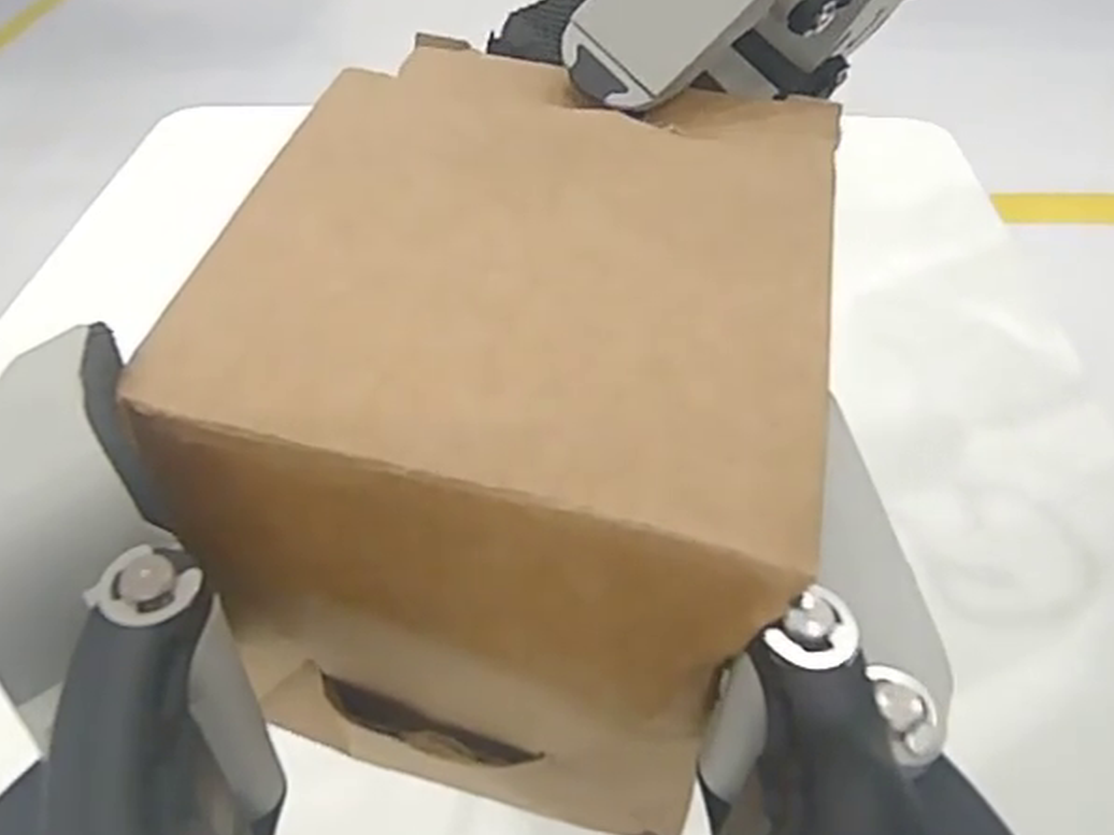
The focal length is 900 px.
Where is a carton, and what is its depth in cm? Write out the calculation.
Location: (503, 331)
Edge pixels: (127, 370), (820, 486)
Apparent size = sqrt((820 - 127)^2 + (486 - 370)^2) = 703 px
Physical size: about 7.5 cm
Distance from the camera = focal length * physical size / apparent size = 900 * 7.5 / 703 = 9.6 cm
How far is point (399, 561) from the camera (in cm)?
10.0
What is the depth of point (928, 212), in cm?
55.5
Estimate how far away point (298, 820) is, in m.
0.303
